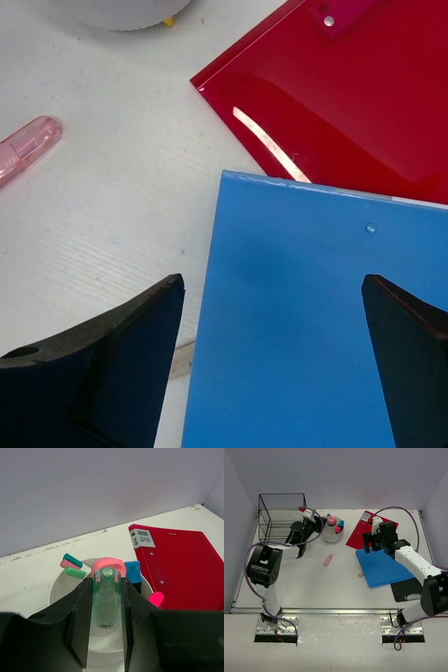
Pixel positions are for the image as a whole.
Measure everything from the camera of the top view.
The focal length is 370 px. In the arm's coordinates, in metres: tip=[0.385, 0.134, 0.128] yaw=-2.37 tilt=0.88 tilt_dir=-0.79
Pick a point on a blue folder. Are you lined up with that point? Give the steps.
Blue folder: at (366, 373)
Where the gripper would land if lowered straight down: (276, 265)
Gap right in the picture ≈ 0.066 m
Gap up in the picture ≈ -0.081 m
Picture right, in the arm's axes = (cos(yaw), sin(yaw)) = (cos(-2.37), sin(-2.37)) = (-0.717, -0.697)
Picture up, in the arm's axes = (-sin(yaw), cos(yaw)) = (0.697, -0.717)
Move = gap right × picture right + gap up × picture up = 0.066 × (-0.717, -0.697) + (-0.081) × (0.697, -0.717) = (-0.104, 0.012) m
Goal = tip + move = (0.385, 0.134) + (-0.104, 0.012) = (0.281, 0.146) m
Length of the move = √((-0.104)² + 0.012²) = 0.105 m
Lined up (within 0.02 m)? 0.105 ≥ 0.02, so no
